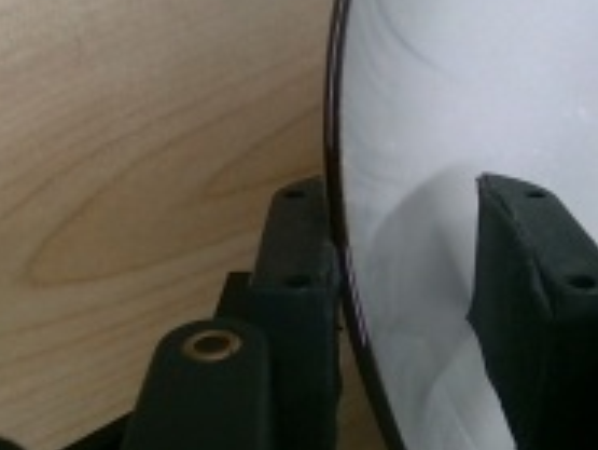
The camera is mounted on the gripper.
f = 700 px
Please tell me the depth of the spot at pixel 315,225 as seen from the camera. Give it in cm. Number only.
9.2
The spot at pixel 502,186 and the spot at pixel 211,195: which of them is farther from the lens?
spot at pixel 211,195
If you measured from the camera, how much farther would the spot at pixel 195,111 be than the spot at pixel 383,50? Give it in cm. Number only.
4.3
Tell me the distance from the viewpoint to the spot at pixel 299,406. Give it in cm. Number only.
7.9
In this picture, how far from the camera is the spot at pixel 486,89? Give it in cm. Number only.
12.8
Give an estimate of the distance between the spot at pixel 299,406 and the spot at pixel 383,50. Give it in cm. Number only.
5.7
